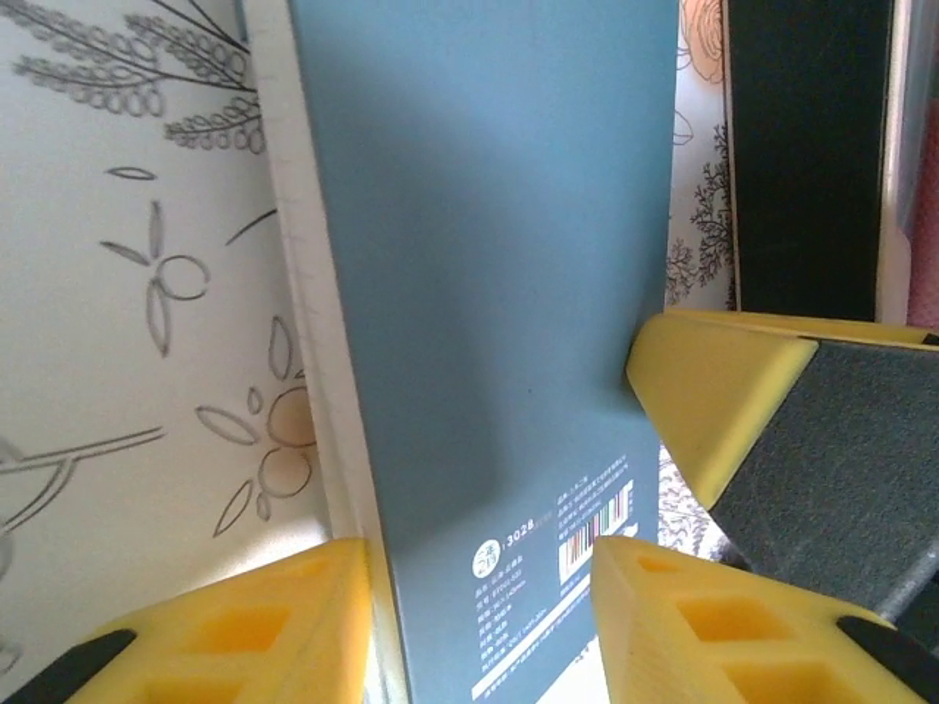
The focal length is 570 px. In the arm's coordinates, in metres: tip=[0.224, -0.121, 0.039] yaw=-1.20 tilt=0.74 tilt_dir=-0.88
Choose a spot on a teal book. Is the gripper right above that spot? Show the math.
Teal book: at (471, 150)
Going straight down, the gripper lands at: (457, 543)
Gap right in the image ≈ 0.004 m
Gap up in the image ≈ 0.066 m
Image right, in the arm's axes = (cos(yaw), sin(yaw)) = (cos(-1.20), sin(-1.20)) = (0.362, -0.932)
Image up, in the arm's axes = (-sin(yaw), cos(yaw)) = (0.932, 0.362)
Move = gap right × image right + gap up × image up = 0.004 × (0.362, -0.932) + 0.066 × (0.932, 0.362) = (0.063, 0.020) m
Goal = tip + move = (0.224, -0.121) + (0.063, 0.020) = (0.287, -0.101) m
Length of the move = √(0.063² + 0.020²) = 0.066 m
Lined up (within 0.02 m)? 0.066 ≥ 0.02, so no
